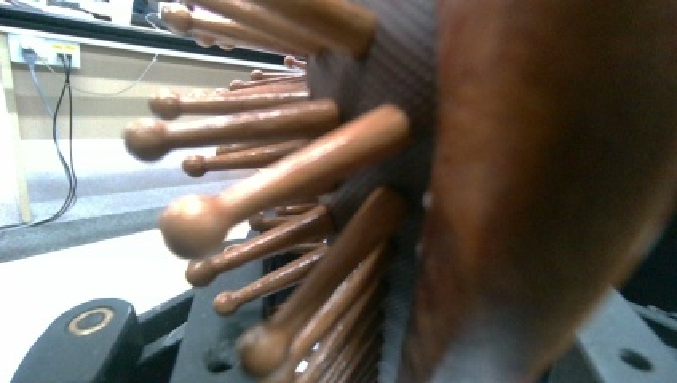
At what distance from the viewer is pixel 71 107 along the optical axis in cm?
121.5

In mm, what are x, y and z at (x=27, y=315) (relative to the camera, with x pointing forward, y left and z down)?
(305, 275, 109)

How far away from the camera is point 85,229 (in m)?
1.36

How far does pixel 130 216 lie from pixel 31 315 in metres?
1.35

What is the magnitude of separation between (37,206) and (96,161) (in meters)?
0.26

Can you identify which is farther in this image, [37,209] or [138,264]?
[37,209]

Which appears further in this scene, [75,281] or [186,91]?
[186,91]

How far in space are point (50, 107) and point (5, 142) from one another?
0.18 meters

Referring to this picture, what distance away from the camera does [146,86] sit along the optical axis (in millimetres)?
1347

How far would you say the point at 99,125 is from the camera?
129.9 cm

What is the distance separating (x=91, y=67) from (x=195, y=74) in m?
0.36

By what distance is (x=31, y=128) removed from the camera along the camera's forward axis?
1.18m

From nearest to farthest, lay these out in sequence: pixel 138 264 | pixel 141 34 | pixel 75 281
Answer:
pixel 75 281
pixel 138 264
pixel 141 34

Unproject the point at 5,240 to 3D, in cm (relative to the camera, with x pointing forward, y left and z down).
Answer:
(120.2, 116.2, 16.9)

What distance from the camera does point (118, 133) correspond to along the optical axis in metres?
1.35

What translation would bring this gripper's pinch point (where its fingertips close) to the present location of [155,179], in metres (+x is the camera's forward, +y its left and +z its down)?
(1.508, 0.868, -0.059)

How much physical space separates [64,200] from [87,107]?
398 mm

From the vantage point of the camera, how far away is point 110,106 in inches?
51.00

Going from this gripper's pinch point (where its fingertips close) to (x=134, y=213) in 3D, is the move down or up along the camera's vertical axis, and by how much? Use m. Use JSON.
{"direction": "down", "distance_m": 0.092}

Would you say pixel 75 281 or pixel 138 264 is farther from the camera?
pixel 138 264

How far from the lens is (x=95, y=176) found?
4.658 ft

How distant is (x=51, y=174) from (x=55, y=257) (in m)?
1.20

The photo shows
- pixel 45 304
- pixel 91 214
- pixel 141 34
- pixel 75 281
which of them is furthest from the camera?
pixel 91 214

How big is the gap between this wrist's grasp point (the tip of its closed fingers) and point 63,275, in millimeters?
395

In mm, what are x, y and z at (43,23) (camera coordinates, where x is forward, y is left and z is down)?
(789, 675, -386)

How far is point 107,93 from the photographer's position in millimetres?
1271
